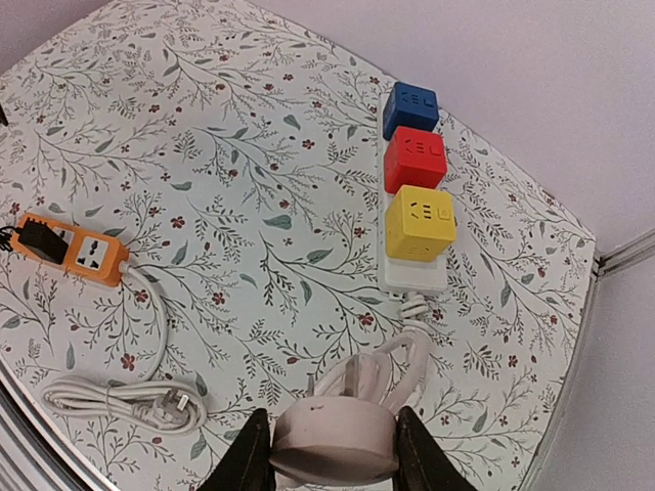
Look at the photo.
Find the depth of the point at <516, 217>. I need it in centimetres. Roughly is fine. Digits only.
49
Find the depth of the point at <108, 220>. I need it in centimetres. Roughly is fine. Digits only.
37
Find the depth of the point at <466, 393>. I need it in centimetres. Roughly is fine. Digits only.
37
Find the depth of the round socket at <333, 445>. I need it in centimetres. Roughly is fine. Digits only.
7
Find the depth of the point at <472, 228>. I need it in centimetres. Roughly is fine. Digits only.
46
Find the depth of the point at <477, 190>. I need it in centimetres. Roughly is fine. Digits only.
49
